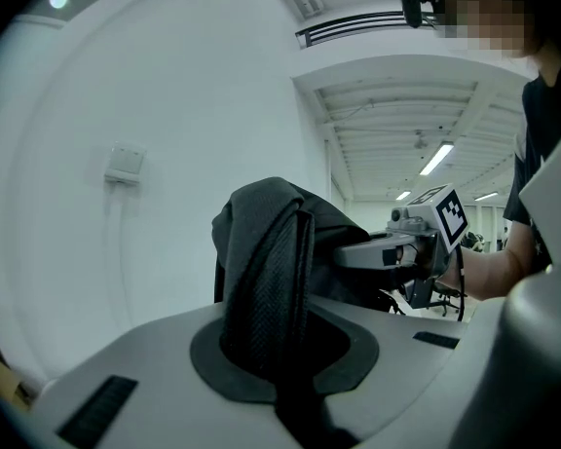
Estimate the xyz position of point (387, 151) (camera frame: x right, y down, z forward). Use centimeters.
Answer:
(209.2, -143.5, 235.1)

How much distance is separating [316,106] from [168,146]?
1705mm

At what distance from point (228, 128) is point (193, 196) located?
32.5 cm

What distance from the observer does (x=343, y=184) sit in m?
4.147

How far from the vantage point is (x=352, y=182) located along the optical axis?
174.03 inches

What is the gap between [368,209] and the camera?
18.592 ft

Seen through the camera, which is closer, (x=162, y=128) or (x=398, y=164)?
(x=162, y=128)

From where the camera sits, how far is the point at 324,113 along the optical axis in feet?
4.945

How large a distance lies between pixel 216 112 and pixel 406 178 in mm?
4914

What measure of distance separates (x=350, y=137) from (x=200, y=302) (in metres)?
2.898

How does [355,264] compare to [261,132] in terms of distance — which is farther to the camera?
[261,132]

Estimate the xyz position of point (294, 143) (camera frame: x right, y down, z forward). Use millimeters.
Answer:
(111, -630, 1058)

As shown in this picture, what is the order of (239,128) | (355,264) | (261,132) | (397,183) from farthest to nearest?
1. (397,183)
2. (261,132)
3. (239,128)
4. (355,264)

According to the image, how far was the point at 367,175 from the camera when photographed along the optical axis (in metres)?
3.707

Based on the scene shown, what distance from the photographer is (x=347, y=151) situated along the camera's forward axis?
8.707 feet

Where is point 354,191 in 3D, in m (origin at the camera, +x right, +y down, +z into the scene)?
(2.913, -1.316, 5.418)

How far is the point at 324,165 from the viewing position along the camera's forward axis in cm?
197.7

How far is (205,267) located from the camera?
455mm

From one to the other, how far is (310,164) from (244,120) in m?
0.933

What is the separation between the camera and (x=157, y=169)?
31.3cm

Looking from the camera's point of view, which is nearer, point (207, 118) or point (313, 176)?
point (207, 118)

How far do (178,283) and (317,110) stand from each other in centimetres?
200.4

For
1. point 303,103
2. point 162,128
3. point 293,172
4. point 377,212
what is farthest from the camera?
point 377,212
